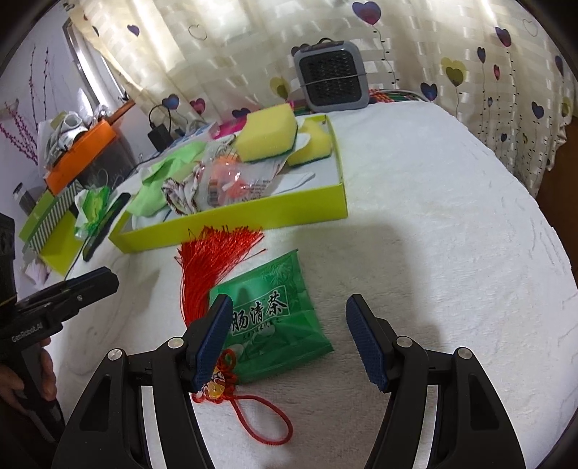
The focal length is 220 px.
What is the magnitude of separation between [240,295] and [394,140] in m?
0.237

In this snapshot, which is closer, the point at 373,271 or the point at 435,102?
the point at 373,271

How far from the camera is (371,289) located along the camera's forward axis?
0.419 ft

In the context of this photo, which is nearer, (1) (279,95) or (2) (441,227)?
(2) (441,227)

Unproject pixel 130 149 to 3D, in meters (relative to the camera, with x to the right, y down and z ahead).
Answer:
(-0.540, -0.319, 0.572)

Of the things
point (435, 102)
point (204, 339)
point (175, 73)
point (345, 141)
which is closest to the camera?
point (204, 339)

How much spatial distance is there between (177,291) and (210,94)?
0.502 meters

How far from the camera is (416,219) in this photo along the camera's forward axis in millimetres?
148

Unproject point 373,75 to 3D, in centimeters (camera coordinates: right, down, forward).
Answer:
(20.6, -39.9, 39.3)

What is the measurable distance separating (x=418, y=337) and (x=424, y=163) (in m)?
0.171

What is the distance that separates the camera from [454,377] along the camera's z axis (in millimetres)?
50

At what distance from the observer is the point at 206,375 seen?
0.071 metres

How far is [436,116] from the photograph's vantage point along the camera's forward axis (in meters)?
0.235

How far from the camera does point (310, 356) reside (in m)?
0.108

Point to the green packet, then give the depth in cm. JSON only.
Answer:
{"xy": [274, 317], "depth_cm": 12.2}

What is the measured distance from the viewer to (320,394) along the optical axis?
97mm

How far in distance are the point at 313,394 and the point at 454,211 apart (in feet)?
0.547

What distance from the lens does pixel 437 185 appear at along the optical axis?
16.2 cm
